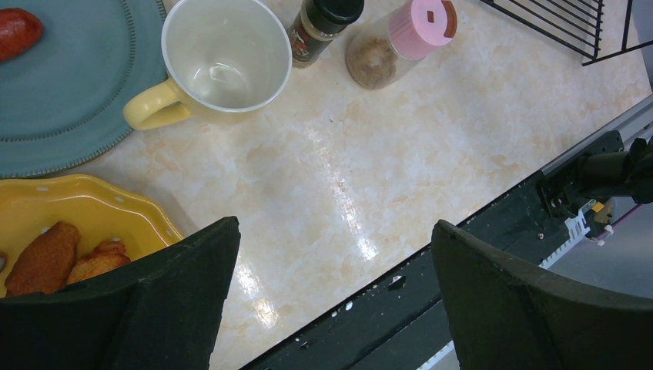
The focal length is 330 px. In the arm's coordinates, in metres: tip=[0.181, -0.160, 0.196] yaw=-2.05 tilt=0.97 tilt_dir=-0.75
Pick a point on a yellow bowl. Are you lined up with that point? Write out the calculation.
Yellow bowl: at (112, 213)
Where the gripper would land if lowered straight down: (261, 213)
Offset right in the picture ≈ -0.123 m
Offset up in the picture ≈ 0.000 m
Picture right, in the arm's axes = (cos(yaw), sin(yaw)) = (cos(-2.05), sin(-2.05)) = (-0.461, -0.887)
Picture up, in the arm's axes = (-sin(yaw), cos(yaw)) = (0.887, -0.461)
Move = offset right × picture right + offset up × picture up = -0.123 × (-0.461, -0.887) + 0.000 × (0.887, -0.461) = (0.057, 0.109) m
Goal = tip + move = (0.181, -0.160) + (0.057, 0.109) = (0.238, -0.051) m
Length of the move = √(0.057² + 0.109²) = 0.123 m
Lined up (within 0.02 m)? 0.123 ≥ 0.02, so no
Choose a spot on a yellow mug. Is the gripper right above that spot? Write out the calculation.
Yellow mug: at (225, 44)
Where the gripper would land if lowered straight down: (261, 213)
Offset right in the picture ≈ -0.041 m
Offset up in the picture ≈ 0.139 m
Picture right, in the arm's axes = (cos(yaw), sin(yaw)) = (cos(-2.05), sin(-2.05)) = (-0.461, -0.887)
Picture up, in the arm's axes = (-sin(yaw), cos(yaw)) = (0.887, -0.461)
Move = offset right × picture right + offset up × picture up = -0.041 × (-0.461, -0.887) + 0.139 × (0.887, -0.461) = (0.142, -0.028) m
Goal = tip + move = (0.181, -0.160) + (0.142, -0.028) = (0.323, -0.188) m
Length of the move = √(0.142² + (-0.028)²) = 0.145 m
Lined up (within 0.02 m)? 0.145 ≥ 0.02, so no
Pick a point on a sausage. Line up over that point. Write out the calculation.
Sausage: at (21, 26)
Where the gripper would land if lowered straight down: (261, 213)
Offset right in the picture ≈ -0.176 m
Offset up in the picture ≈ 0.133 m
Picture right, in the arm's axes = (cos(yaw), sin(yaw)) = (cos(-2.05), sin(-2.05)) = (-0.461, -0.887)
Picture up, in the arm's axes = (-sin(yaw), cos(yaw)) = (0.887, -0.461)
Move = offset right × picture right + offset up × picture up = -0.176 × (-0.461, -0.887) + 0.133 × (0.887, -0.461) = (0.199, 0.095) m
Goal = tip + move = (0.181, -0.160) + (0.199, 0.095) = (0.380, -0.065) m
Length of the move = √(0.199² + 0.095²) = 0.221 m
Lined up before moving (within 0.02 m)? 0.221 ≥ 0.02, so no
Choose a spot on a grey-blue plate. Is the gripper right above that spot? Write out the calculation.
Grey-blue plate: at (71, 82)
Where the gripper would land if lowered straight down: (261, 213)
Offset right in the picture ≈ -0.154 m
Offset up in the picture ≈ 0.104 m
Picture right, in the arm's axes = (cos(yaw), sin(yaw)) = (cos(-2.05), sin(-2.05)) = (-0.461, -0.887)
Picture up, in the arm's axes = (-sin(yaw), cos(yaw)) = (0.887, -0.461)
Move = offset right × picture right + offset up × picture up = -0.154 × (-0.461, -0.887) + 0.104 × (0.887, -0.461) = (0.163, 0.089) m
Goal = tip + move = (0.181, -0.160) + (0.163, 0.089) = (0.344, -0.071) m
Length of the move = √(0.163² + 0.089²) = 0.186 m
Lined up (within 0.02 m)? 0.186 ≥ 0.02, so no
